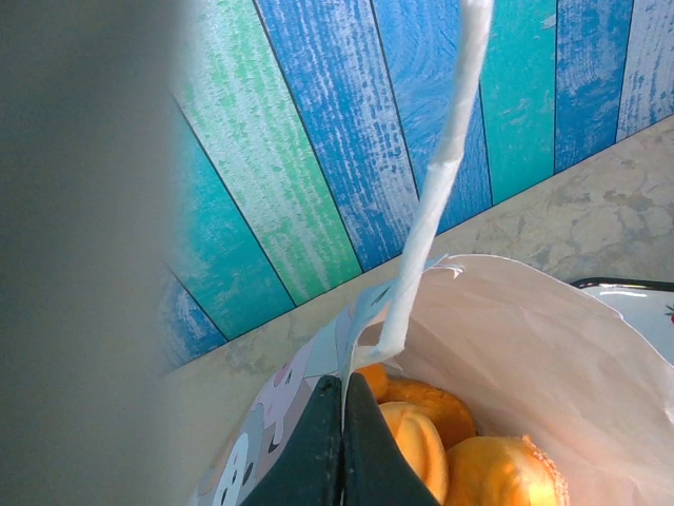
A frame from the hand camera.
### Out of point column 629, row 295 and point column 562, row 349, which is closer in?
Point column 562, row 349 sits closer.

### What's the depth to the paper bag @ column 548, row 337 (inches)?
It's roughly 6.8 in from the lens.

### Any idea how far the paper bag @ column 548, row 337 is from point column 319, row 131 (inches)?
I get 11.8 in.

### Say which is nearer to the lens: point column 468, row 403 or point column 305, row 169.
Point column 468, row 403 is closer to the camera.

### Measure how far point column 408, row 77 and point column 629, row 295 are from each other. (in inches)
The distance is about 11.4 in.

